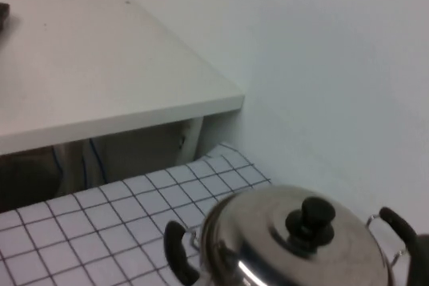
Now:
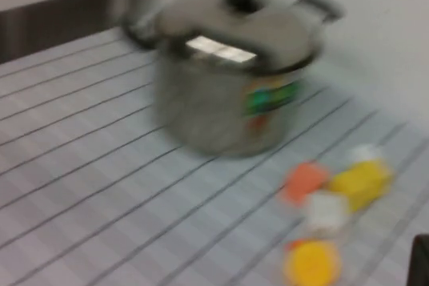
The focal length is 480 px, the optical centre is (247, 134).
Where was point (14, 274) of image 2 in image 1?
out of view
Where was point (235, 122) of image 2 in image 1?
out of view
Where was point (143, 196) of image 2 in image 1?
out of view
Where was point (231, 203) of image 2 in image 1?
out of view
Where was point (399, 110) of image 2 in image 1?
out of view
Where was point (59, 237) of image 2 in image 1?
out of view
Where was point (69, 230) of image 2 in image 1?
out of view
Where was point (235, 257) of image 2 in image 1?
out of view
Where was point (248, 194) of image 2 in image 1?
out of view
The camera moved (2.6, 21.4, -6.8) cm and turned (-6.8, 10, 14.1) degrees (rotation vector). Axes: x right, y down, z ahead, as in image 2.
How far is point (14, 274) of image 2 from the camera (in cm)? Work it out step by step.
In image 1: out of view, so can't triangulate
Estimated depth ≈ 42.5 cm
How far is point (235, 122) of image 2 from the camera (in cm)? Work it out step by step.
In image 1: out of view, so can't triangulate
Estimated depth ≈ 57.6 cm
